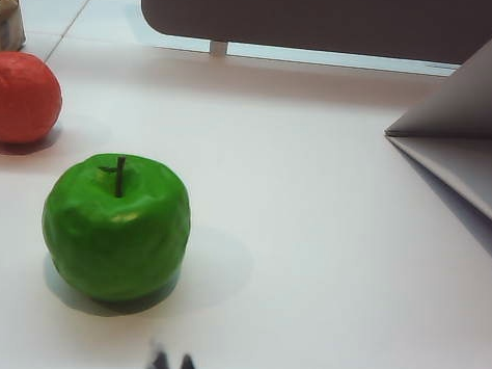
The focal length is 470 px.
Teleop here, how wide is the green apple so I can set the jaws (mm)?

About 79 mm, judging by the image.

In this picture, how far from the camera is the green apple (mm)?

233 mm, roughly.

